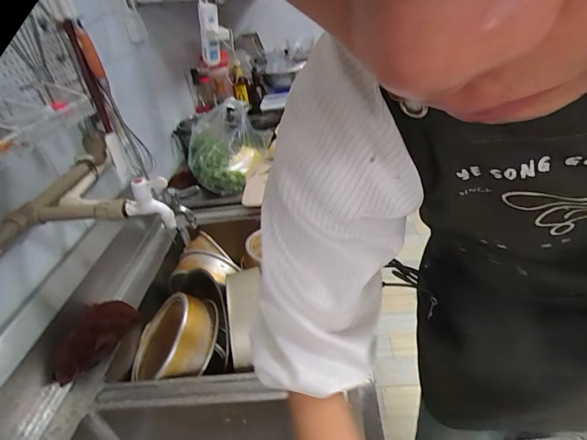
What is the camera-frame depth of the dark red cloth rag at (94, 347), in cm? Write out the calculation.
Opposite edges: (124, 302), (51, 381)
Actual span parallel to the image plane ≈ 21.2 cm
Span in pixels = √((124 - 51)² + (381 - 302)²) = 108 px
Focal length ≈ 360 px
Depth = focal length × actual span / span in pixels = 360 × 21.2 / 108 = 70.7 cm
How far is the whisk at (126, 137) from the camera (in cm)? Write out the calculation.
Opposite edges: (74, 26), (149, 176)
Actual span parallel to the image plane ≈ 37.9 cm
Span in pixels = √((149 - 74)² + (176 - 26)²) = 168 px
Depth = focal length × actual span / span in pixels = 360 × 37.9 / 168 = 81.2 cm
